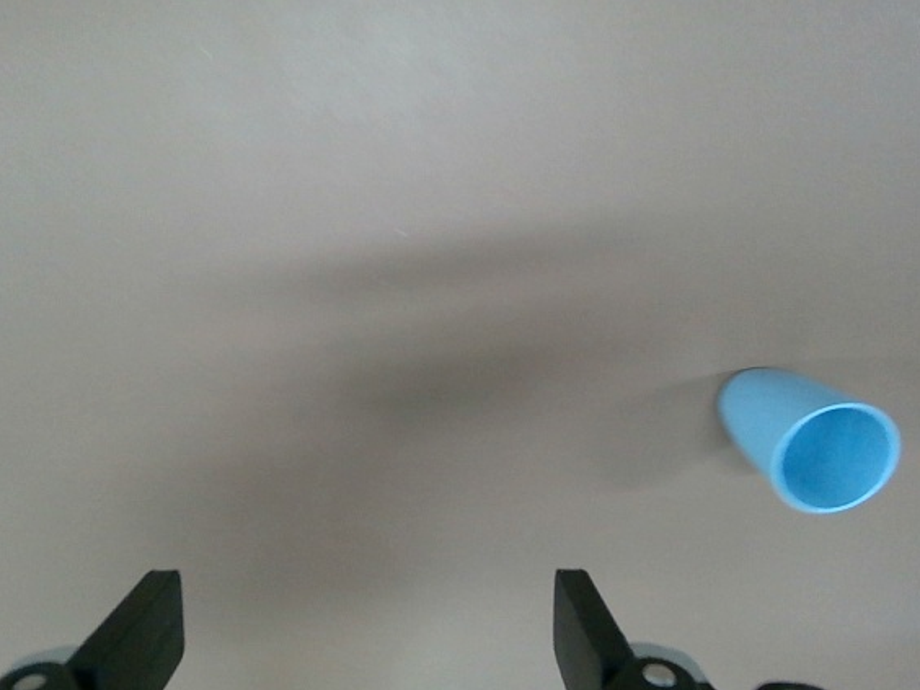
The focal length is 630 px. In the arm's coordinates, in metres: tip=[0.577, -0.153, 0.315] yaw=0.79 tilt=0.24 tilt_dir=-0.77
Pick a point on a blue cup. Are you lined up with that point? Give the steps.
Blue cup: pixel (826, 447)
Spot straight below the gripper: (393, 287)
Offset right in the image ~ 0.321 m
Offset up in the image ~ -0.120 m
Image right, in the arm's axes = (cos(yaw), sin(yaw)) = (cos(0.79), sin(0.79)) = (0.704, 0.710)
Image up, in the arm's axes = (-sin(yaw), cos(yaw)) = (-0.710, 0.704)
Move = offset right * image right + offset up * image up = 0.321 * (0.704, 0.710) + (-0.120) * (-0.710, 0.704) = (0.311, 0.143) m
New position = tip + move = (0.577, -0.153) + (0.311, 0.143) = (0.888, -0.010) m
Distance to move = sqrt(0.311**2 + 0.143**2) = 0.342 m
Lined up (within 0.02 m)? 0.342 >= 0.02, so no
